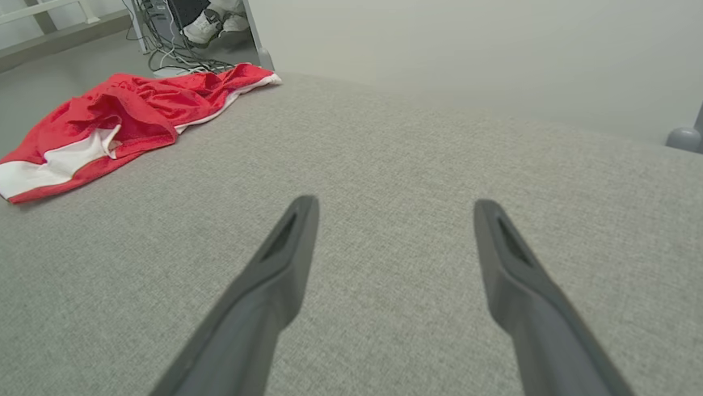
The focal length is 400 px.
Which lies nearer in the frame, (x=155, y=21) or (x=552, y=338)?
(x=552, y=338)

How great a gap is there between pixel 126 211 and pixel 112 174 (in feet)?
0.259

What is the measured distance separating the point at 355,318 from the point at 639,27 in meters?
0.528

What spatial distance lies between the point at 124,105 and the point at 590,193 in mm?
419

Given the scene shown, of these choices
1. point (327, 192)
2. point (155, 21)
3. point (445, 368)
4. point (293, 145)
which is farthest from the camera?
point (155, 21)

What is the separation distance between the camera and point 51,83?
2.171m

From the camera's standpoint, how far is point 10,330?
0.872 ft

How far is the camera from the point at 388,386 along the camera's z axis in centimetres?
17.6

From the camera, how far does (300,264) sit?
89 mm

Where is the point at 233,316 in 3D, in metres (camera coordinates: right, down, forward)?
(-0.021, 0.021, 0.074)

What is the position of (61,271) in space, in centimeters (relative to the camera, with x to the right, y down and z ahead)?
(-20.1, 5.1, 29.6)

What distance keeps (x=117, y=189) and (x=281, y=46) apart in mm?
758

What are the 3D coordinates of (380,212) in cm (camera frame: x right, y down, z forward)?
(2.0, 1.0, 26.7)

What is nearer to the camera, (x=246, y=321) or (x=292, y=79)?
(x=246, y=321)

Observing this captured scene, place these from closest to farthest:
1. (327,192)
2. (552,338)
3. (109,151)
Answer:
(552,338) < (327,192) < (109,151)

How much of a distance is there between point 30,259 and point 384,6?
2.125 ft

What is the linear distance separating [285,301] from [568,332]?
0.179 feet

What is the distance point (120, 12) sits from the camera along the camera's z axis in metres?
2.799

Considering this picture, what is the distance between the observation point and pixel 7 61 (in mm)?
2381

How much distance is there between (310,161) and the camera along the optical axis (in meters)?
0.340

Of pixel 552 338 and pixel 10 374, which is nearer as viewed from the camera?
pixel 552 338

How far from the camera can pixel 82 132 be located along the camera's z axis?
1.362 feet

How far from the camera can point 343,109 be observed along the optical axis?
16.71 inches
